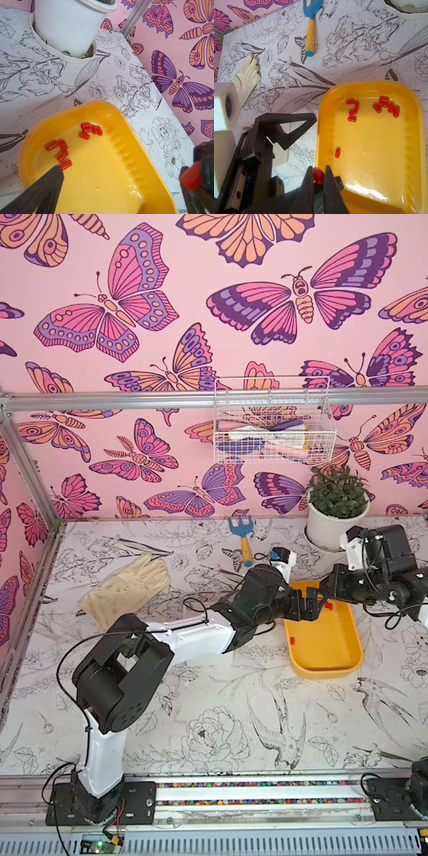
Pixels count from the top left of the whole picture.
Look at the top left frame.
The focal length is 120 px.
I'd like to know the vertical offset, gripper frame, from my fingers' line to the tray @ (x=105, y=176). Use a full sentence.
Answer:
In the gripper's frame, the tray @ (x=105, y=176) sits relative to its pointing line, up or down, at 12.5 centimeters down.
Teleop check — nudging the hand 10 centimeters forward, would it still be short of the tray @ (x=105, y=176)? Return a boolean.
Answer:
false
For the next grasp on the tray @ (x=105, y=176), shift left or shift right? Use a full sentence.
Answer:
Horizontally, the tray @ (x=105, y=176) is offset from the gripper to the left.
